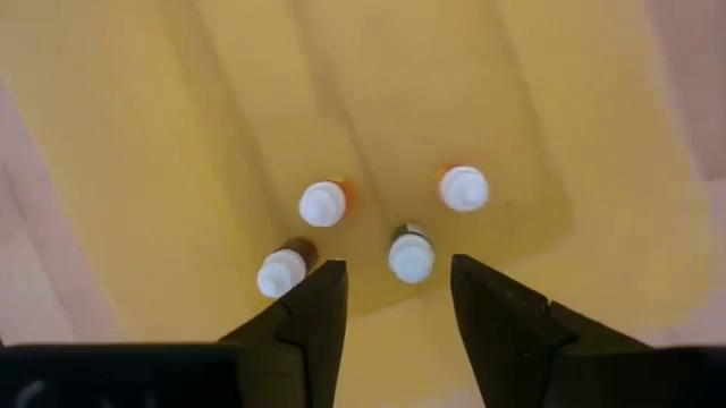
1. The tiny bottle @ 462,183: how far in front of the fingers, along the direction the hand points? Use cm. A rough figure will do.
3 cm
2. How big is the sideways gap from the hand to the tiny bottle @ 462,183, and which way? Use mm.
24 mm to the right
